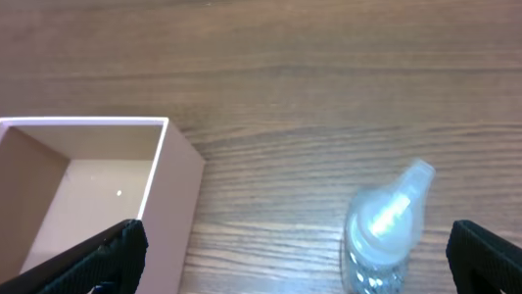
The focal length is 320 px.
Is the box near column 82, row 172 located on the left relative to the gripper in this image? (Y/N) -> Y
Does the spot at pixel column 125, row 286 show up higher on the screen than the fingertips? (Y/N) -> N.
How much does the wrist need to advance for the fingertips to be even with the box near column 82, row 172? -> The box near column 82, row 172 is 26.1 cm ahead.
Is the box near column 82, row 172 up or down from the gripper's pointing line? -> Go down.
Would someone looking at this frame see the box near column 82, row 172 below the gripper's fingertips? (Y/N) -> N.
